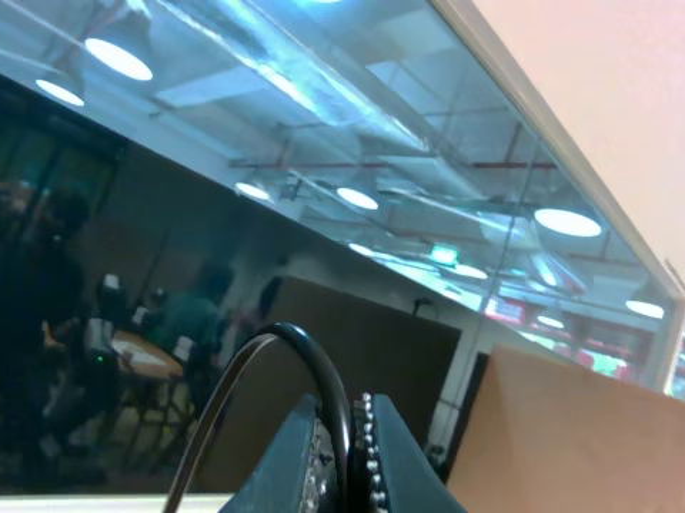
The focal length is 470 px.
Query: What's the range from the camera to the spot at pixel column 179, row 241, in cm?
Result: 62 cm.
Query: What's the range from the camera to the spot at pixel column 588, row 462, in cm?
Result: 86 cm.
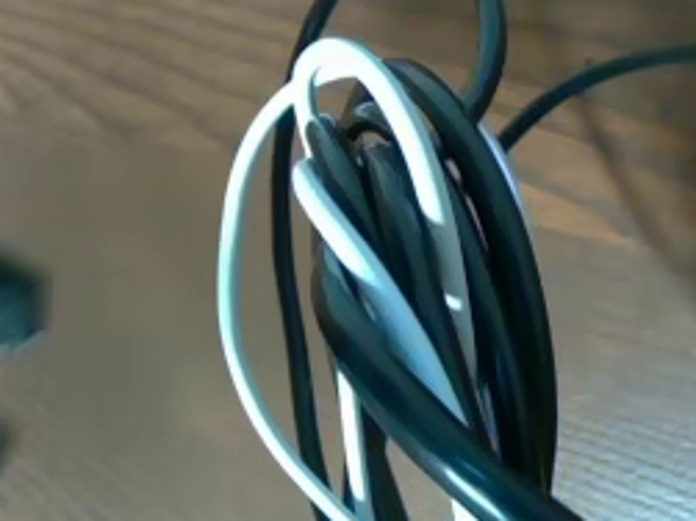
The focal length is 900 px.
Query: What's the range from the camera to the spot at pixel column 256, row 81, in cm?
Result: 37 cm.
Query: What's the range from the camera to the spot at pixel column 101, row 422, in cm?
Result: 41 cm.
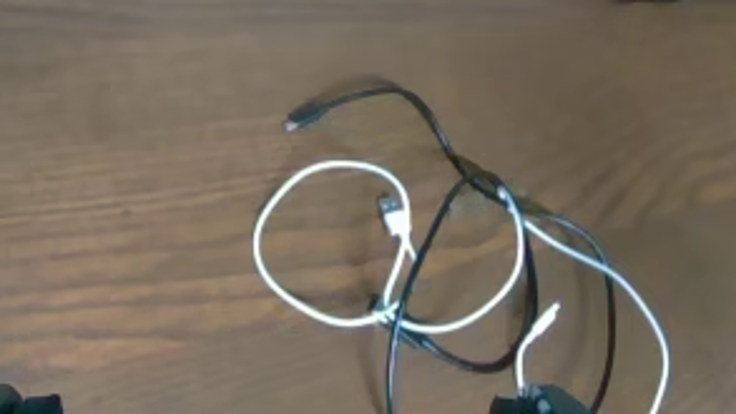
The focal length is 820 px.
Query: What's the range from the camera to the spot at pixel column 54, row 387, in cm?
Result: 41 cm.
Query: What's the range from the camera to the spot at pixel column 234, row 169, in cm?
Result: 50 cm.
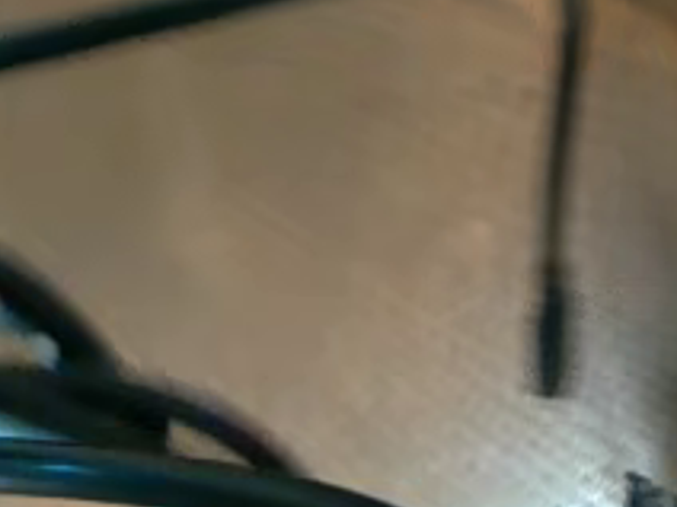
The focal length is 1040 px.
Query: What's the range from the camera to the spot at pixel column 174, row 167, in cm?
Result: 35 cm.
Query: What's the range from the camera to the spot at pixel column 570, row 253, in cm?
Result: 24 cm.
